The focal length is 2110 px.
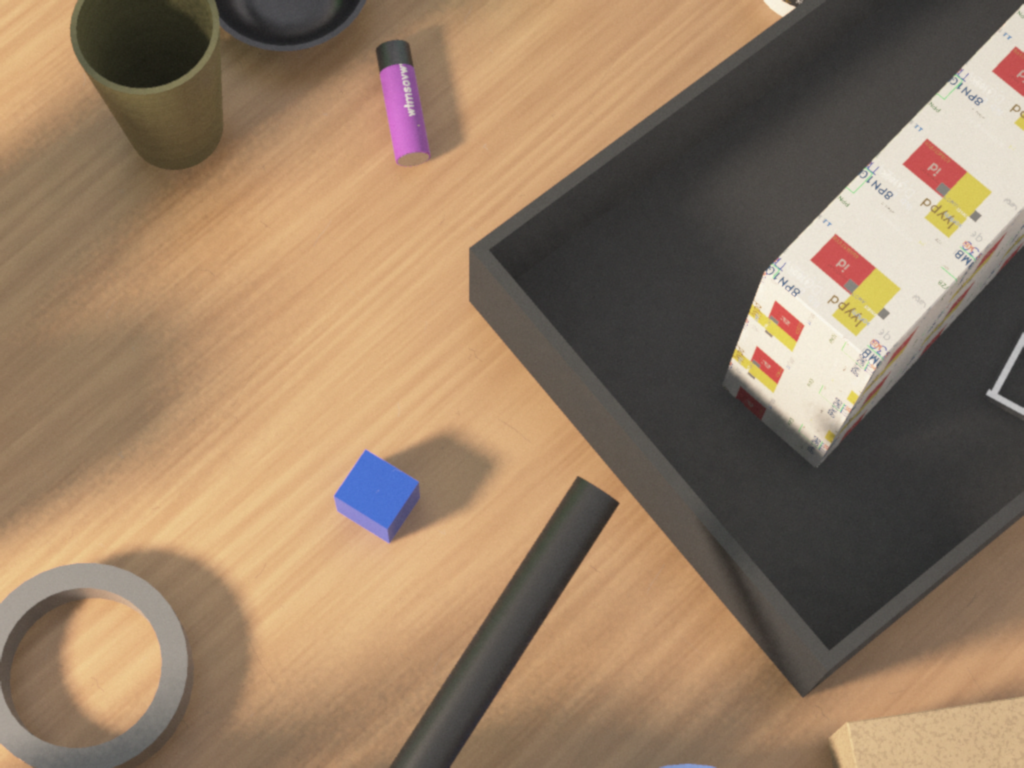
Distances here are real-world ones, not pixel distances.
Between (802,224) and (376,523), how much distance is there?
274 millimetres

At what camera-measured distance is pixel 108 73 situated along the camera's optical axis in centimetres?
105.4

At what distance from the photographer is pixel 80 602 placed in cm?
102.9

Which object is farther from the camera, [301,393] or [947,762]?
[301,393]

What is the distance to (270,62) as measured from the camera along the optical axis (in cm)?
111.9

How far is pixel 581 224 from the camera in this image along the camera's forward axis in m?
1.080

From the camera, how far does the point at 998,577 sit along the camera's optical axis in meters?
1.042

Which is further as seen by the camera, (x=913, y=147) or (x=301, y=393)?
(x=301, y=393)

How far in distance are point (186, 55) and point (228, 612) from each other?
0.285 metres

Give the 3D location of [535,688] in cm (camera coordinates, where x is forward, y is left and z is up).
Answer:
(102.0, -1.1, -14.7)

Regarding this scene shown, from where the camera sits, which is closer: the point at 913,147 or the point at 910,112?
the point at 913,147

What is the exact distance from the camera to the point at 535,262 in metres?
1.079

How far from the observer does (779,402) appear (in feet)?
3.347

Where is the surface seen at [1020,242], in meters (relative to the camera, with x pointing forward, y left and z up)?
(1.058, -0.255, 0.071)

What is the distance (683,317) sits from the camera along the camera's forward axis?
1076 millimetres

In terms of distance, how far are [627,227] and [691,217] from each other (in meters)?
0.034

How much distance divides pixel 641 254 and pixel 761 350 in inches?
4.87
